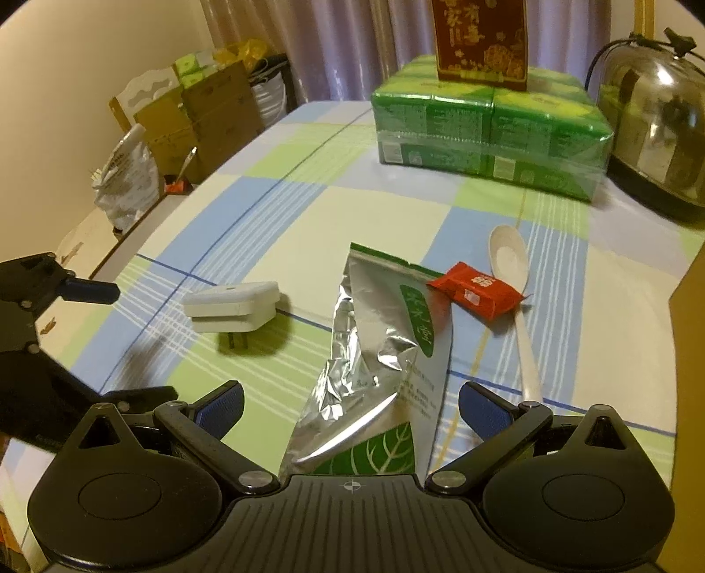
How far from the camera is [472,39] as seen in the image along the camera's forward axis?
24.7cm

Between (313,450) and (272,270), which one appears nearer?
(313,450)

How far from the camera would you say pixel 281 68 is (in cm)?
116.3

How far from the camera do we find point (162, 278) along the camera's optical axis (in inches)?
12.76

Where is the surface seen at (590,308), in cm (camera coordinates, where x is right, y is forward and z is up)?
(19.5, 21.7, -0.2)

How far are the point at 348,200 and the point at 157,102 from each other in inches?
37.75

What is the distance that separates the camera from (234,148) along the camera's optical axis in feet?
3.535

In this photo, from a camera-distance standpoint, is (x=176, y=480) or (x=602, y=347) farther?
(x=602, y=347)

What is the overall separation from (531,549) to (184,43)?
2021 mm

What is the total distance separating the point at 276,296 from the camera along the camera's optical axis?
24.6 cm

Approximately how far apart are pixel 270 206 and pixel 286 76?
4.165ft

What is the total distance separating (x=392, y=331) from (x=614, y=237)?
0.894ft

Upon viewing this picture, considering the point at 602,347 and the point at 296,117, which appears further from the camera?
the point at 296,117

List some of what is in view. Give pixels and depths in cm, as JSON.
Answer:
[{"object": "red packet", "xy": [476, 289], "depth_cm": 21.9}, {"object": "foil pouch", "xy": [379, 348], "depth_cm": 18.0}, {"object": "spoon", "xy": [516, 282], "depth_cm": 23.6}, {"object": "worktop", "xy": [384, 212], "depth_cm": 32.2}]

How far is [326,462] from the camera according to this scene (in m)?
0.149

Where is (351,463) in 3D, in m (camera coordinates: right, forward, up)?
(0.001, 0.149, -0.077)

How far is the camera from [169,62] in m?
1.153

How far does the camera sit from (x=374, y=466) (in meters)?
0.150
